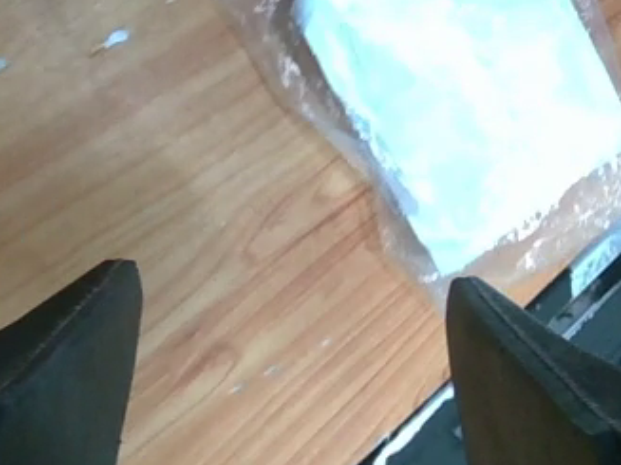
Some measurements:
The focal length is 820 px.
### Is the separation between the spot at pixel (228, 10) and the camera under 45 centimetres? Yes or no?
yes

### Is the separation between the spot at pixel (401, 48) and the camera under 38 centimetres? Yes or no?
yes

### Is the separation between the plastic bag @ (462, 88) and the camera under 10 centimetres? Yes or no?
no

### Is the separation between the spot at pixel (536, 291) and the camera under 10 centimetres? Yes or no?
no

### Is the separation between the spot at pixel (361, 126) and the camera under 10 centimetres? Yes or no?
no

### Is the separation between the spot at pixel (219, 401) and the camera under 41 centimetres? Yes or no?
yes

